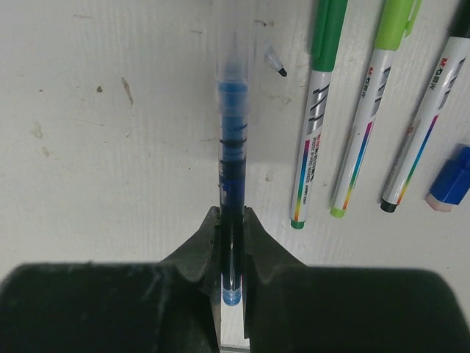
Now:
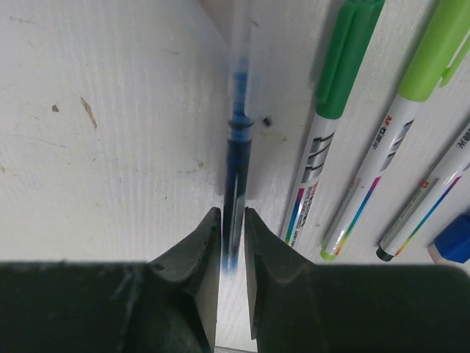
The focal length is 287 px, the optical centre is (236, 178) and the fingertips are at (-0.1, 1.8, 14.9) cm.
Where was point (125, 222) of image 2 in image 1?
[151, 200]
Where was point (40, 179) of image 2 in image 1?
[78, 160]
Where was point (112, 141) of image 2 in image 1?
[145, 115]
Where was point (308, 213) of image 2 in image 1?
[316, 166]
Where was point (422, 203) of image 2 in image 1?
[411, 147]
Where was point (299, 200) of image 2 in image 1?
[307, 153]
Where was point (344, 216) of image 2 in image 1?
[347, 166]
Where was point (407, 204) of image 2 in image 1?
[399, 150]
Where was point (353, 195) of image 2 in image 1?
[352, 143]
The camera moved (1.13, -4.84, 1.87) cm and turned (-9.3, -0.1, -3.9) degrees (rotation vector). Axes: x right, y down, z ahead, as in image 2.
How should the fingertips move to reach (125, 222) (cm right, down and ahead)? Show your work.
In image 1: (151, 200)
Lens distortion: small
Corrected for the turn = (151, 200) rotated by (9.3, 0.1, 3.9) degrees = (152, 148)
Parallax in y = 148 - 222 = -74 px
Pixels from centre = 148 - 178 = -30 px
Depth = (focal length * move down - pixels from centre * move ahead) / parallax = (287 * (-4.84) - (-30) * 1.87) / (-74) = (-1389.08 - (-56.1)) / (-74) = -1332.98 / (-74) = 18.0 cm
Right of the camera = (x - centre x) * depth / focal length = (125 - 236) * 18.0 / 287 = -7.0 cm
Down from the camera = (y - centre y) * depth / focal length = (222 - 178) * 18.0 / 287 = 2.8 cm
Offset = (right, down, depth) - fingertips = (-7.0, 2.8, 18.0) - (-0.1, 1.8, 14.9) = (-6.9, 1.0, 3.1) cm
Is that point where the fingertips would close? no
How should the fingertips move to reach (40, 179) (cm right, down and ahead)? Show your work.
In image 1: (78, 160)
Lens distortion: small
Corrected for the turn = (78, 160) rotated by (9.3, 0.1, 3.9) degrees = (78, 101)
Parallax in y = 101 - 179 = -78 px
Pixels from centre = 101 - 178 = -77 px
Depth = (focal length * move down - pixels from centre * move ahead) / parallax = (287 * (-4.84) - (-77) * 1.87) / (-78) = (-1389.08 - (-143.99)) / (-78) = -1245.09 / (-78) = 16.0 cm
Right of the camera ~ -11.1 cm
Down from the camera ~ 0.0 cm
Offset = (right, down, depth) - fingertips = (-11.1, 0.0, 16.0) - (-0.1, 1.8, 14.9) = (-11.0, -1.8, 1.1) cm
Is that point where the fingertips would close? no
